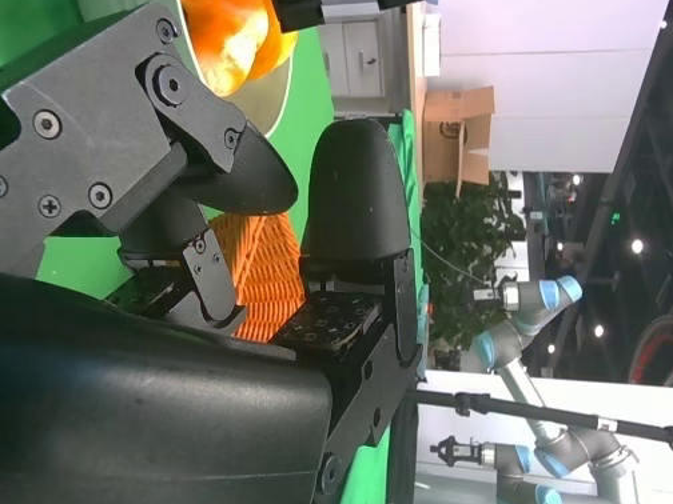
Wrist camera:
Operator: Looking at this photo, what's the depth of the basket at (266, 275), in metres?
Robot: 0.518 metres.
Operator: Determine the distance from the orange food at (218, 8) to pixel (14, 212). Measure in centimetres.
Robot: 28.4 centimetres.
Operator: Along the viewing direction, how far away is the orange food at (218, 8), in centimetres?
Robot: 32.5 centimetres.
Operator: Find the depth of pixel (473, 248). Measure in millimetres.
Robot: 4688 millimetres.
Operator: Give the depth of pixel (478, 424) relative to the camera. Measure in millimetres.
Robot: 1976 millimetres.
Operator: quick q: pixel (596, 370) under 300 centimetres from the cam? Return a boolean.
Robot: False
